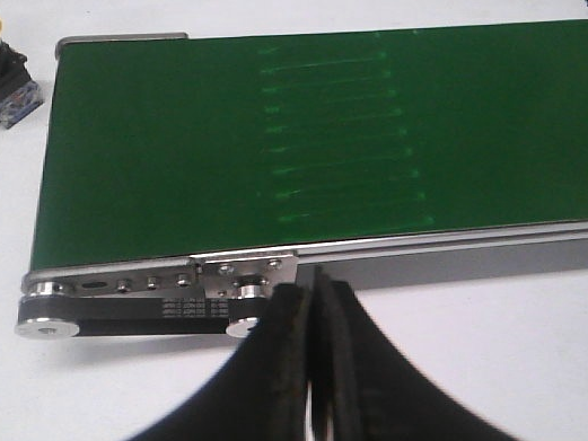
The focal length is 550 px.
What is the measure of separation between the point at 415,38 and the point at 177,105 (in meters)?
0.16

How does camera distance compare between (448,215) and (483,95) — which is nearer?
(448,215)

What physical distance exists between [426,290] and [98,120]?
219 millimetres

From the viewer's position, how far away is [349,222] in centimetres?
28.8

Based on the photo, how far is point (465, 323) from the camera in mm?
336

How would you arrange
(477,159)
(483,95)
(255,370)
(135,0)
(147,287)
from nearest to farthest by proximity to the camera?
(255,370)
(147,287)
(477,159)
(483,95)
(135,0)

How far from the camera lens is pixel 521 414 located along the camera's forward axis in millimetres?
312

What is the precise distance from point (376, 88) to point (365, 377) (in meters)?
0.28

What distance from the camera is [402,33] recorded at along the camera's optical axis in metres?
0.35

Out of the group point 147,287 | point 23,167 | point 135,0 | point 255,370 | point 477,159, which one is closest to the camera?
point 255,370

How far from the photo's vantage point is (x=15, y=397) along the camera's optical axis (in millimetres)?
309

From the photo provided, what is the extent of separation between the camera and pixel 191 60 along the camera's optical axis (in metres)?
0.34

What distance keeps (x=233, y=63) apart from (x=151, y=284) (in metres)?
0.14

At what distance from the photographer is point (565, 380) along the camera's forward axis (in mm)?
321

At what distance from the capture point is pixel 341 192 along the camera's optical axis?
29.6 centimetres

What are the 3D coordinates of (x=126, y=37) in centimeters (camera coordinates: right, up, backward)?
(-10.3, 11.3, -34.2)

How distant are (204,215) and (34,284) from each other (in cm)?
8.4

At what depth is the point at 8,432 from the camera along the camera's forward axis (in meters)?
0.30

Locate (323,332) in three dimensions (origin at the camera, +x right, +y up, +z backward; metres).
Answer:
(0.006, -0.022, -0.108)

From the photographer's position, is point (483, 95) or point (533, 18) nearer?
point (483, 95)

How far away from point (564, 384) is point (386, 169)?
0.16m

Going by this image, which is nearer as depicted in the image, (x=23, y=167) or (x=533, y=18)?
(x=23, y=167)

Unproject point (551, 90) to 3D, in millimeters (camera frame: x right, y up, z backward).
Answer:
(158, 80, -334)
